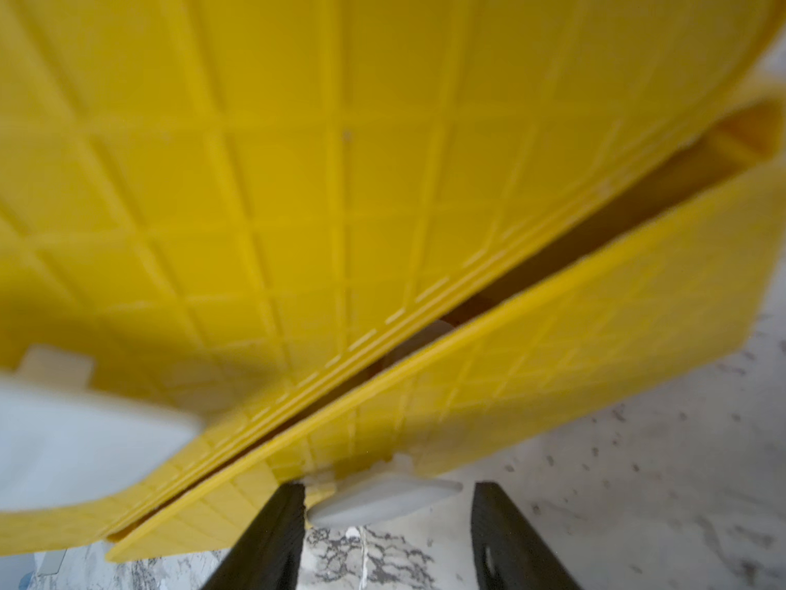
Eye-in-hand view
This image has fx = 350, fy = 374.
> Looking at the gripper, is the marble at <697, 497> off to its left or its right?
Right
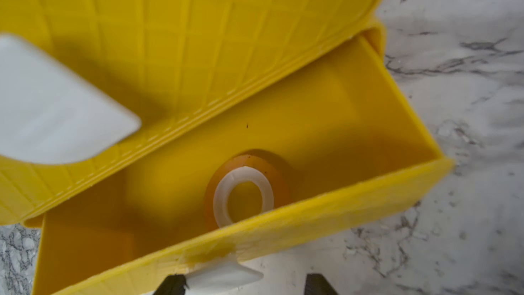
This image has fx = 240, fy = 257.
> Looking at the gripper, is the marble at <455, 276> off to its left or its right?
Right
